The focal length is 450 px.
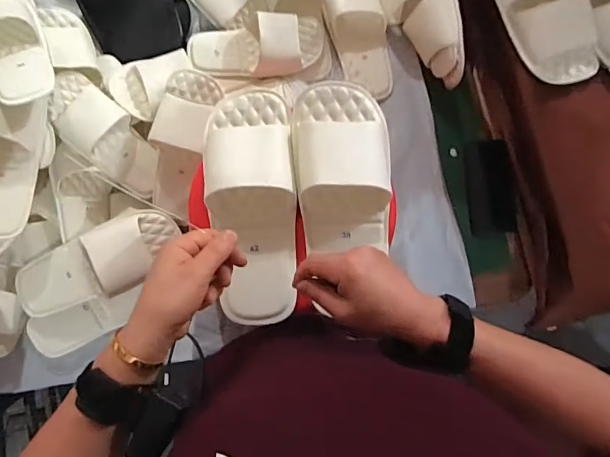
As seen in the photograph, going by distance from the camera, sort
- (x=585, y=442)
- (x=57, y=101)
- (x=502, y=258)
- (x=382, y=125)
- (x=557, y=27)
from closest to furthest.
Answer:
1. (x=585, y=442)
2. (x=382, y=125)
3. (x=57, y=101)
4. (x=557, y=27)
5. (x=502, y=258)

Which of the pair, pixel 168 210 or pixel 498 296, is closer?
pixel 168 210

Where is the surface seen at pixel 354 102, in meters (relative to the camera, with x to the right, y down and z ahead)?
(0.056, -0.150, 0.532)

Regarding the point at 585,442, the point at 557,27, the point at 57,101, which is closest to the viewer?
the point at 585,442

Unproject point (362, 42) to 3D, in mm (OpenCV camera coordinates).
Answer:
(99, -332, 796)

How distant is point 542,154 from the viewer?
72.9 cm

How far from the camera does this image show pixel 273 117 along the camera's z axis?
526 millimetres

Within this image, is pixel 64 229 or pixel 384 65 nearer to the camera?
pixel 64 229

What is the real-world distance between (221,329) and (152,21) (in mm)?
543

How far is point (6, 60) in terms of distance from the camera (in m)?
0.570

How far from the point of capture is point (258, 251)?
512 mm

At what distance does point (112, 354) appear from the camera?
1.184 ft

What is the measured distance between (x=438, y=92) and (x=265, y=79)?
0.309m

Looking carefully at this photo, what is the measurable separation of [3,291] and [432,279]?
0.724 metres

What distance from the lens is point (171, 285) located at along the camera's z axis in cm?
36.2

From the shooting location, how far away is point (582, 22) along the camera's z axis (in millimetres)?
705

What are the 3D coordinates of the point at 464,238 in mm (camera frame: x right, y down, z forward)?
(268, 16, 800)

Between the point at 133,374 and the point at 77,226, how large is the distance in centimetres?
41.2

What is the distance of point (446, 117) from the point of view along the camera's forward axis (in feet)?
2.720

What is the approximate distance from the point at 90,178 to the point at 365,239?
1.539 ft

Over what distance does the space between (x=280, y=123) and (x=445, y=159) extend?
387 millimetres

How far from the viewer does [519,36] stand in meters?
0.725

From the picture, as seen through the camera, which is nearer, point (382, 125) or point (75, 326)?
point (382, 125)
